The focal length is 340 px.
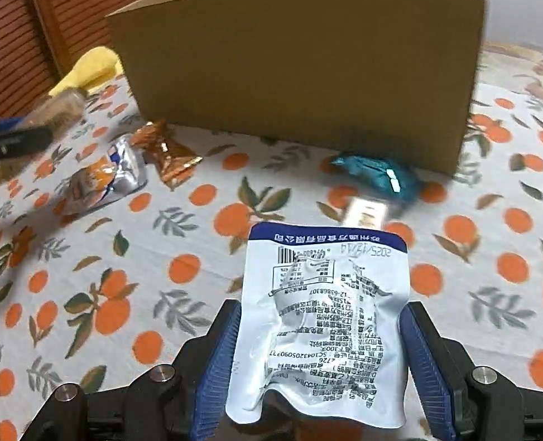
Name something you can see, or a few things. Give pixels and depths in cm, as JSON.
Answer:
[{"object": "teal wrapper", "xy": [375, 177], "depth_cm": 20.3}, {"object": "orange-print tablecloth", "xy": [527, 272], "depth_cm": 14.9}, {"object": "orange-brown wrapper", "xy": [167, 150], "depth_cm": 26.7}, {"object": "silver pouch", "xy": [107, 180], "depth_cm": 26.1}, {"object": "small tan packet", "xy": [366, 211], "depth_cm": 18.3}, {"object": "box", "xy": [298, 66], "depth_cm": 20.5}]

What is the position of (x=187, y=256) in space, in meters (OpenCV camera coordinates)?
(-0.051, 0.021, 0.204)

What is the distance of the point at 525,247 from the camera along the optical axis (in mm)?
160

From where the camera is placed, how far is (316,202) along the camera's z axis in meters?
0.216

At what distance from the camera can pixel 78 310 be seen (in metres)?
0.191

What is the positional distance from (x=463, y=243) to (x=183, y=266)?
0.163 m

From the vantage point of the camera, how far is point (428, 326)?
0.094 meters

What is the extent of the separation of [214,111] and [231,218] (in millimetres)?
109

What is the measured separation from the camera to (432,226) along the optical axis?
7.29 inches

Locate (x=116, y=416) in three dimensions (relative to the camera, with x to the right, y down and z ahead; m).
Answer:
(-0.040, 0.048, 0.069)

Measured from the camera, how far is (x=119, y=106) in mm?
386

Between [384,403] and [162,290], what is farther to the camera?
[162,290]

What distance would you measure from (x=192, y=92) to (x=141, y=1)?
0.422 ft

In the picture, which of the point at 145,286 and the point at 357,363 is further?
the point at 145,286

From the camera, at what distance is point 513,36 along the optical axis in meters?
1.398

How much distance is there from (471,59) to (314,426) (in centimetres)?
19.5

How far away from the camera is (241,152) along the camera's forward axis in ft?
0.872

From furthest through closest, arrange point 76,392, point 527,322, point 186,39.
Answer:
1. point 186,39
2. point 527,322
3. point 76,392
